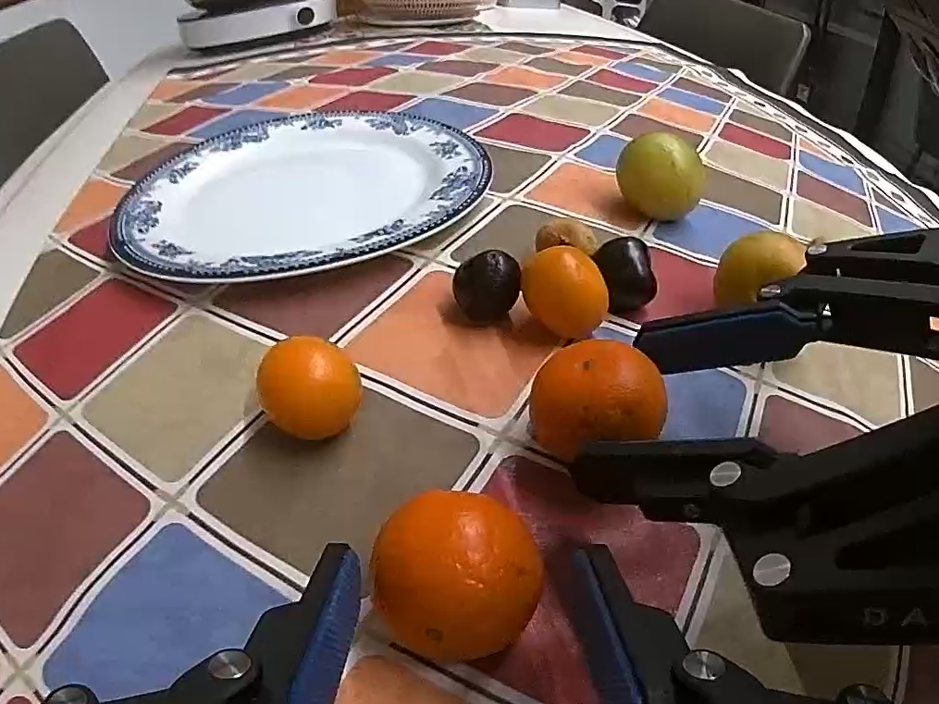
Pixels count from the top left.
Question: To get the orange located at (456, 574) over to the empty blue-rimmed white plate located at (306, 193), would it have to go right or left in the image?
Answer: left

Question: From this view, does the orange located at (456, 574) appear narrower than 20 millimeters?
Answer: No

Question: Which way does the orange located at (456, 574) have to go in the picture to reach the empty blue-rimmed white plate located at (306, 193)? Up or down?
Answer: up

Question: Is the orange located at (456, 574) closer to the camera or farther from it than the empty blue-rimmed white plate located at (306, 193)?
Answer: closer

